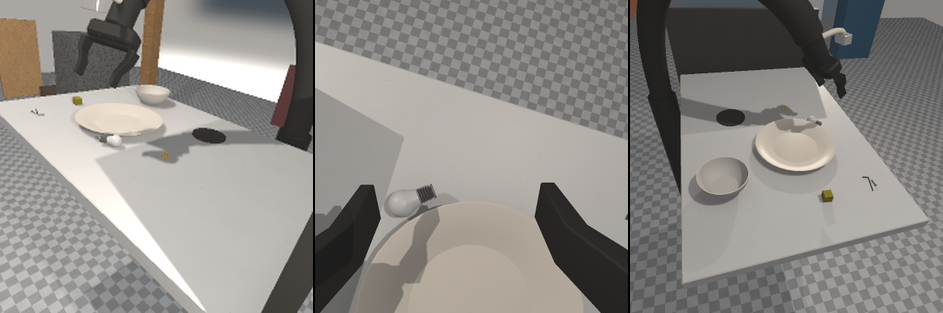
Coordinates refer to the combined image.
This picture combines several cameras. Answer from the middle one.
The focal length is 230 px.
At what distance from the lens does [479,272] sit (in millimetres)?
256

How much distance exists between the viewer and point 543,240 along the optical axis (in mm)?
254

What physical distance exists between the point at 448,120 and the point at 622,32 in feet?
5.20

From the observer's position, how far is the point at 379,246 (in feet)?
0.81

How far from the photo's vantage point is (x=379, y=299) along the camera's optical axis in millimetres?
228

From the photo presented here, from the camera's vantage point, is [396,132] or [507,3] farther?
[507,3]

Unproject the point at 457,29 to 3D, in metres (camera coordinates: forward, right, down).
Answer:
(1.260, -0.076, -0.685)

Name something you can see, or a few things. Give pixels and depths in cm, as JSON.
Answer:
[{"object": "bulb", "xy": [409, 200], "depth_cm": 23.0}, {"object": "plate", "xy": [467, 266], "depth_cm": 25.4}]

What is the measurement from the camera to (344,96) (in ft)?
0.83

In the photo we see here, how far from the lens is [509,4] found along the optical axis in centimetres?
131.6

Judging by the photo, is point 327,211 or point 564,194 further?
point 564,194

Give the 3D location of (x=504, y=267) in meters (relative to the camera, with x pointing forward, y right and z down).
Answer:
(0.260, 0.036, 0.122)

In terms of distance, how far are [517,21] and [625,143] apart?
1256 mm

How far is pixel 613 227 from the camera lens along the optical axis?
0.29 m

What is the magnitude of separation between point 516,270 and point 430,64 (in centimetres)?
117.1

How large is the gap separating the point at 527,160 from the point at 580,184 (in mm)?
69

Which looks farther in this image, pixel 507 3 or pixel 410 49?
pixel 507 3

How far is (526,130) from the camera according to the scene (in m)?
0.28
